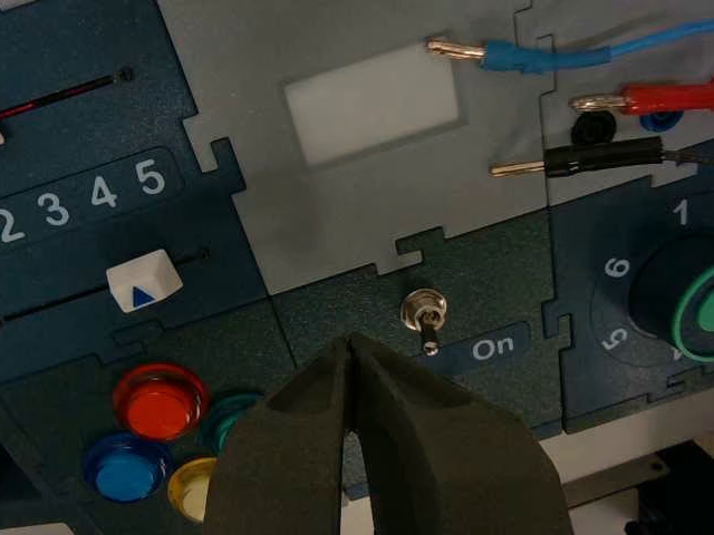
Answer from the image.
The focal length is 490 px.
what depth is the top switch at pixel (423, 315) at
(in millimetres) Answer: Roughly 169 mm.
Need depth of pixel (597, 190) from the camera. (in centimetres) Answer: Roughly 17.0 cm.
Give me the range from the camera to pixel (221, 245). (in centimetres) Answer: Roughly 15.0 cm.
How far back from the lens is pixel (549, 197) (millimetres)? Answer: Roughly 168 mm.
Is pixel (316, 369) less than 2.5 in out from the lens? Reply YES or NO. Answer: NO.
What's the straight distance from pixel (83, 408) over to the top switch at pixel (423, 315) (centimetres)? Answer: Roughly 12.5 cm.
